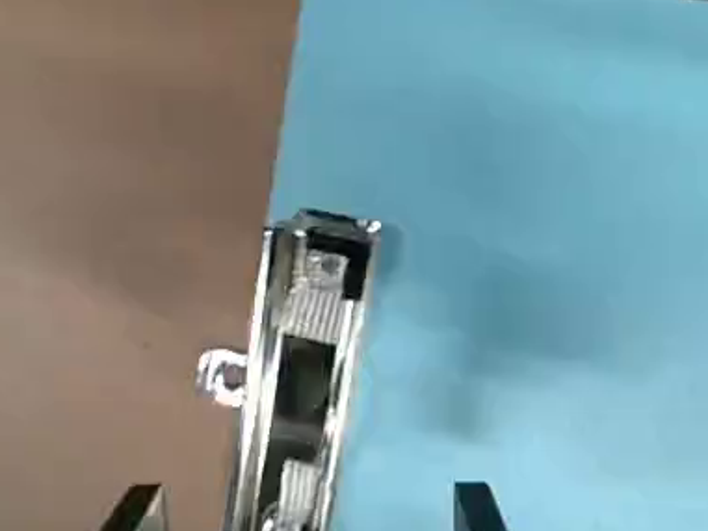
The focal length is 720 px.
<question>Of point (355, 240) and point (17, 366), which has the smaller depth?</question>
<answer>It's point (355, 240).</answer>
<question>Quick one: depth of the clip seen at (298, 394), in centimeters?</question>
<answer>The camera is 17.5cm from the clip seen at (298, 394).</answer>
<question>Please report the distance between the lens and point (647, 305). Give it in centimeters.</question>
<answer>It's 17.4cm away.</answer>
<question>depth from camera for point (320, 405)
Give it in centimeters.</question>
<answer>About 17.6cm.</answer>
<question>Report the depth value at point (394, 271). Give it in centimeters.</question>
<answer>It's about 18.4cm away.</answer>
